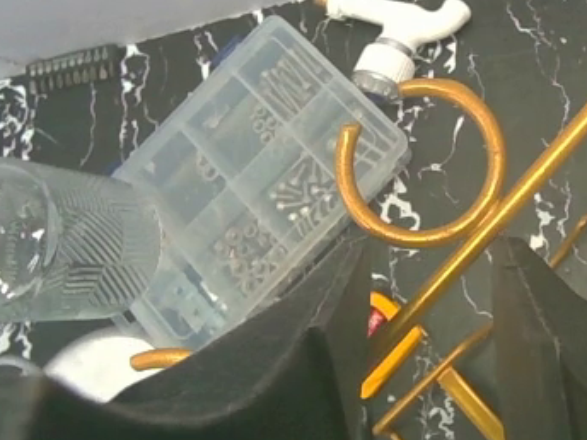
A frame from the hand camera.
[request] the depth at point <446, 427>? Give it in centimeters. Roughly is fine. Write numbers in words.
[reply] forty-six centimetres
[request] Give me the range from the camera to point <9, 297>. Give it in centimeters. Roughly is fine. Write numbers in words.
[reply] thirty-two centimetres
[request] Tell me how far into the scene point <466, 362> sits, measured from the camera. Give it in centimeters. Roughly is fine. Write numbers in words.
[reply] forty-six centimetres
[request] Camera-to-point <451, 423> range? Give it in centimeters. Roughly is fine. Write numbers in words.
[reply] forty-five centimetres
